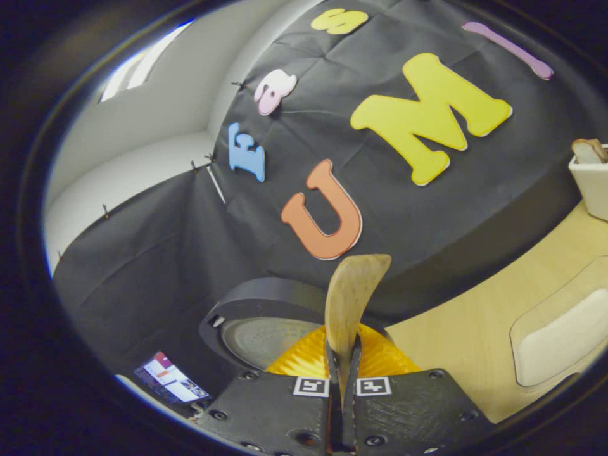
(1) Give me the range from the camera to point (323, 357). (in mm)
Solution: ~88 millimetres.
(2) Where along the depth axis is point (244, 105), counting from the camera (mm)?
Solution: ~786 millimetres.
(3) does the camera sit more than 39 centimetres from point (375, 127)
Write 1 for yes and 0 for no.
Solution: 1
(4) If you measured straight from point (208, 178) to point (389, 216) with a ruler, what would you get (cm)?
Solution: ~99.5 centimetres.
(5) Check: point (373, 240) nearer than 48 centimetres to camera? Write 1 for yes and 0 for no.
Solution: 0
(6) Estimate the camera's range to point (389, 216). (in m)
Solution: ~0.569 metres.
